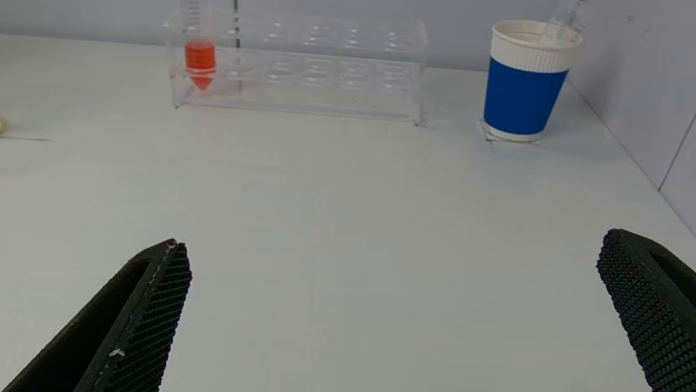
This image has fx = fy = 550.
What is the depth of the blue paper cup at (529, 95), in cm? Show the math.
Real size ≈ 11.0 cm
Edges: (525, 141), (538, 21)
Size in the image = √((538 − 525)² + (141 − 21)²) = 121 px
Depth = focal length × real size / size in the image = 550 × 11.0 / 121 = 50.0 cm
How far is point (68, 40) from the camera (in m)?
0.643
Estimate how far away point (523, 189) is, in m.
0.440
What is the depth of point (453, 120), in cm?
53.6
